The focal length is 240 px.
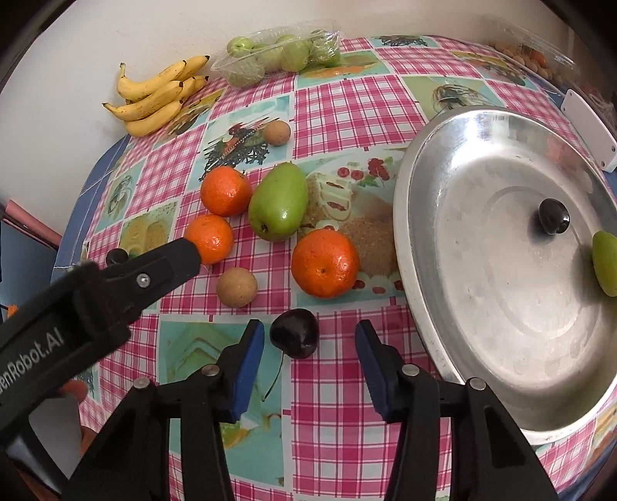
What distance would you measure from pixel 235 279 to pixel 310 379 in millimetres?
75

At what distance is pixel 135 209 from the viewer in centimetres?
24.6

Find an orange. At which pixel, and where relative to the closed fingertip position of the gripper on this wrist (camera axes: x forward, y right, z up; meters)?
[210,238], offset (0.019, -0.066, 0.054)

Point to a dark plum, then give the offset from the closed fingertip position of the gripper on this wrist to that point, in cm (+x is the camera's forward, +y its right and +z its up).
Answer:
[294, 333], offset (-0.9, -0.8, 0.0)

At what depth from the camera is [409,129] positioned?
6.52 inches

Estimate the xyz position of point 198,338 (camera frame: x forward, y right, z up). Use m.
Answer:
(0.156, -0.081, -0.055)

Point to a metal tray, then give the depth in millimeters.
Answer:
(424, 239), 119 millimeters

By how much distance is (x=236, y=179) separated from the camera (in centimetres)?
15.7

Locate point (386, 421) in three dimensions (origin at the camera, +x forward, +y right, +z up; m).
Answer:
(0.064, 0.027, -0.053)

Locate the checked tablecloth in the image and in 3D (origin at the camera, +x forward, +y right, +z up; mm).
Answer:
(347, 96), at (199, 42, 176)

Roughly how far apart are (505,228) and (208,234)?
0.204m

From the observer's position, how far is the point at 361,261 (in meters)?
0.142

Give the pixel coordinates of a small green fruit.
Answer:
[606, 262]

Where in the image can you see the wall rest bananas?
[154,96]

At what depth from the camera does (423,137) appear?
120 millimetres

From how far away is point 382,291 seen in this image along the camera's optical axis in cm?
13.2

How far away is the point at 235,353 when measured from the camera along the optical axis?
8.7cm

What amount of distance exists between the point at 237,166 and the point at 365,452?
0.248 m

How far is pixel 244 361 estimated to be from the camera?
8.3 cm

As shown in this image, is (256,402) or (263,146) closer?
(256,402)

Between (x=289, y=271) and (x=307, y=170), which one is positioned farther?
(x=307, y=170)

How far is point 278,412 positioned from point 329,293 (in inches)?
3.17
